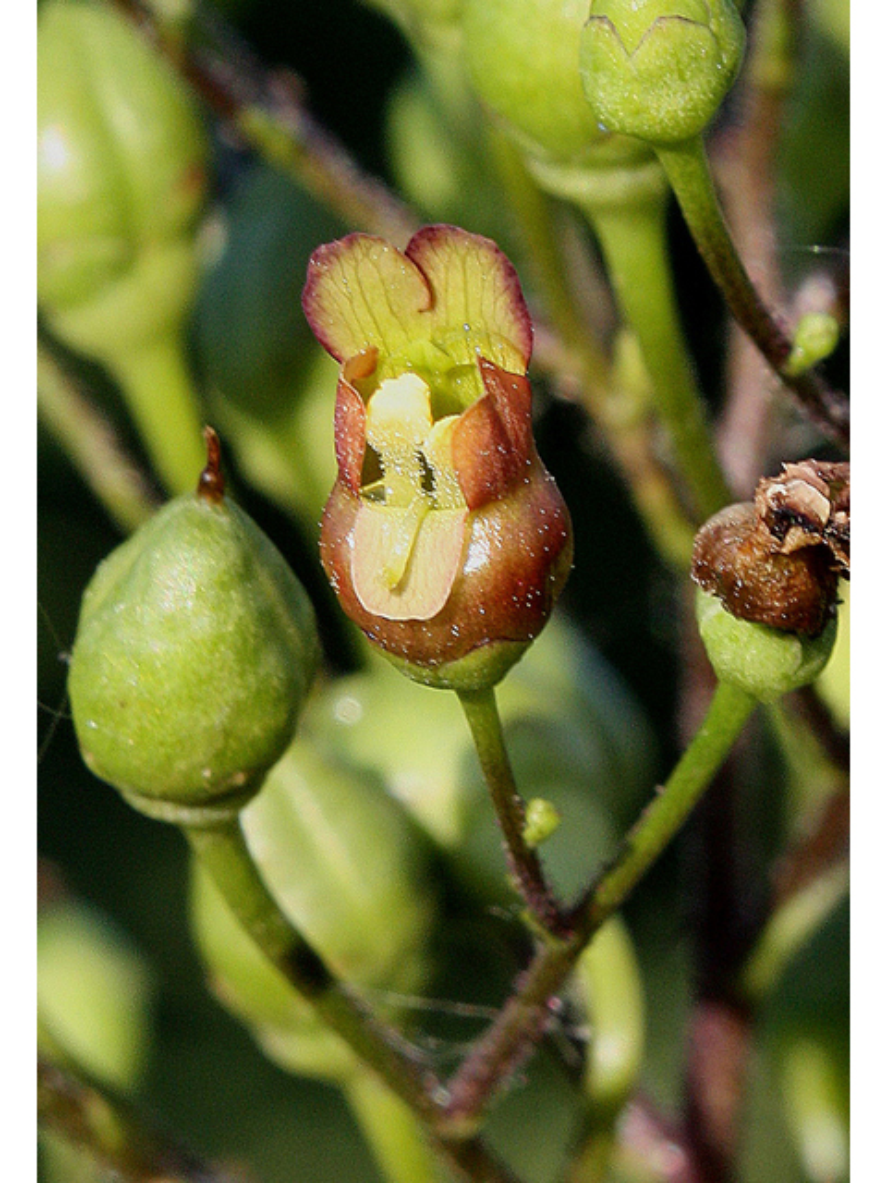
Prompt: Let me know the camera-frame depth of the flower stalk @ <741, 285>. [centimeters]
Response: I'd say 5.9 cm.

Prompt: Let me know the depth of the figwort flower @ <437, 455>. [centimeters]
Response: I'd say 5.2 cm.

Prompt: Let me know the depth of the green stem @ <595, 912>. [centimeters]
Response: I'd say 6.0 cm.

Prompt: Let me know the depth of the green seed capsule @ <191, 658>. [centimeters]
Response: I'd say 5.6 cm.

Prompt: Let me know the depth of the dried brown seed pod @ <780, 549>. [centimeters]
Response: I'd say 5.2 cm.

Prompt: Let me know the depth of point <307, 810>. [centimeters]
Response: I'd say 7.2 cm.

